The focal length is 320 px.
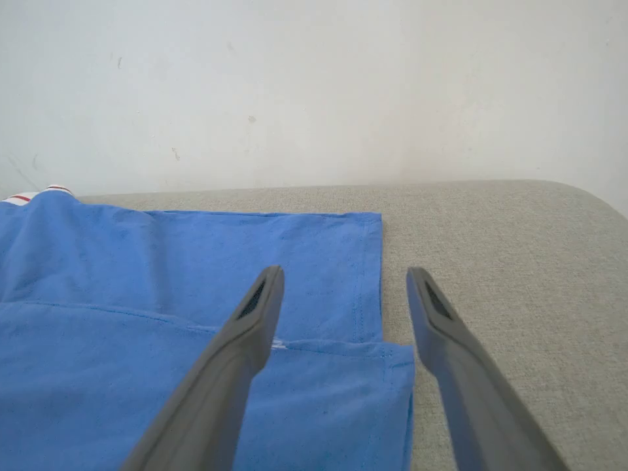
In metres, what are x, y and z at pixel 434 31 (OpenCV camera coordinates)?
(0.144, -0.247, 0.371)

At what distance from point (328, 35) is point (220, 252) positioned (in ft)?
0.956

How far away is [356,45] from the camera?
390mm

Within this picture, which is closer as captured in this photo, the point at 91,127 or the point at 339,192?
the point at 339,192

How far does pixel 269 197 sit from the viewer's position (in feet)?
1.234

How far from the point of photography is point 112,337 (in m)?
0.219

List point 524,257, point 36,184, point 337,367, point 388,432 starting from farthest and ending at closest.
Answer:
point 36,184 → point 524,257 → point 337,367 → point 388,432

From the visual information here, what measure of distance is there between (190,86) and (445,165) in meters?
0.380

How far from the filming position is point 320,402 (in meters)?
0.176

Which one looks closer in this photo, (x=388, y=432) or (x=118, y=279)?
(x=388, y=432)

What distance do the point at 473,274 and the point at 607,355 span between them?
0.097m

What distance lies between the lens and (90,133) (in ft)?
1.611

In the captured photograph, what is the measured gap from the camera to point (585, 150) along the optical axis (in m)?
0.448

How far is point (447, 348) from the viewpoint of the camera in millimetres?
75

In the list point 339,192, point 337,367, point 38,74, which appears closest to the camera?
point 337,367

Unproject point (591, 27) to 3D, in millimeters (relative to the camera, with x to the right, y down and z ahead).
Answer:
(338, -257, 349)

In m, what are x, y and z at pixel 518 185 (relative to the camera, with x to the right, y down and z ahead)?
(0.253, -0.062, 0.375)

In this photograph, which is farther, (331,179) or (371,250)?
(331,179)

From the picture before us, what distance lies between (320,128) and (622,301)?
0.387 meters

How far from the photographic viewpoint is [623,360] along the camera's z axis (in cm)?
17.9

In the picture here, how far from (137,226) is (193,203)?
90 mm

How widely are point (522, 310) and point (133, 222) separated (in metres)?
0.324

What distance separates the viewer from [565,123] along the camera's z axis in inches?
16.77
